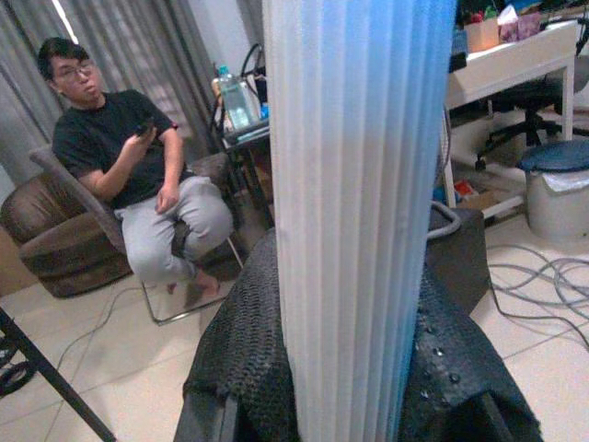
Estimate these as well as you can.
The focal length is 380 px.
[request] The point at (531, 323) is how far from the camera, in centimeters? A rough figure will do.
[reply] 102
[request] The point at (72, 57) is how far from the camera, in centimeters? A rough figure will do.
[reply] 125
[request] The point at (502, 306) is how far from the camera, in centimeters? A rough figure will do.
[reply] 110
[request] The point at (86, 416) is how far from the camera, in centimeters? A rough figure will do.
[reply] 101
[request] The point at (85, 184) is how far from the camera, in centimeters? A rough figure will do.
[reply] 133
